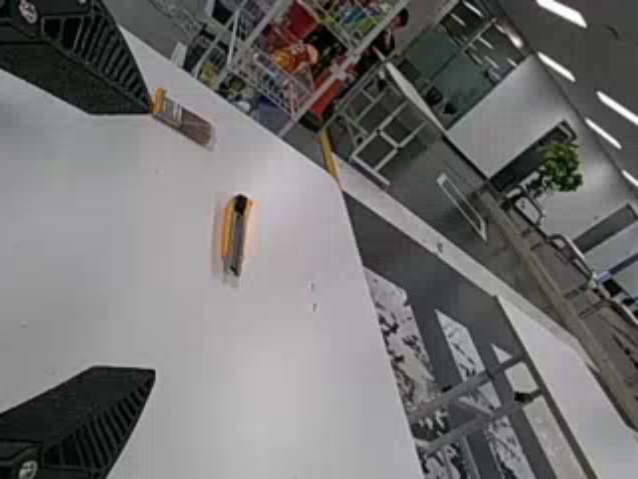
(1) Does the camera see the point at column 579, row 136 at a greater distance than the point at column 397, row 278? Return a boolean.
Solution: true
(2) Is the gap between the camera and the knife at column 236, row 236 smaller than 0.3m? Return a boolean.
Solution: false
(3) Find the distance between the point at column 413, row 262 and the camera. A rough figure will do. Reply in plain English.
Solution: Maybe 3.2m.
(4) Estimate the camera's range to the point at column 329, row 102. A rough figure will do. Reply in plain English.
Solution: It's 3.8m away.
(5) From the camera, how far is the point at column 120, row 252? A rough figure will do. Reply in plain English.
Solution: I'd estimate 0.4m.
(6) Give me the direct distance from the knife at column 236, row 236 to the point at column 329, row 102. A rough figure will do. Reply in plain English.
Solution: I'd say 3.5m.
